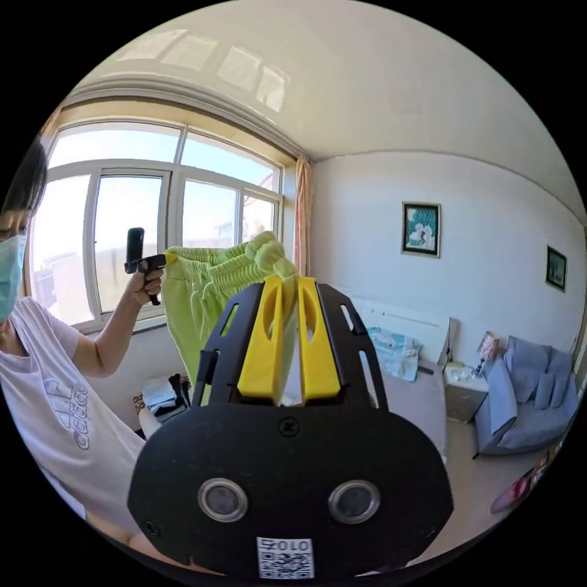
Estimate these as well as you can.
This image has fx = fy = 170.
**Check whether the distance from the camera to the surface at (369, 214) is below 4 meters.
1) No 2) Yes**
2

**Give the depth of the surface at (433, 222) relative to the camera.
1) 4.92 meters 2) 1.51 meters 3) 8.88 meters 4) 2.73 meters**
2

**How far is the surface at (376, 265) located from the surface at (425, 397)?
1) 0.99 meters 2) 1.63 meters**
2

**How do the surface at (376, 265) and the surface at (425, 397) compare, which is closer to the camera?
1) the surface at (425, 397) 2) the surface at (376, 265)**
1

**Between the surface at (243, 191) and the surface at (333, 198), which is nearer the lens?
1) the surface at (243, 191) 2) the surface at (333, 198)**
1

**distance camera the surface at (359, 220)
1) 4.25 meters 2) 2.97 meters 3) 6.09 meters 4) 2.07 meters**
4

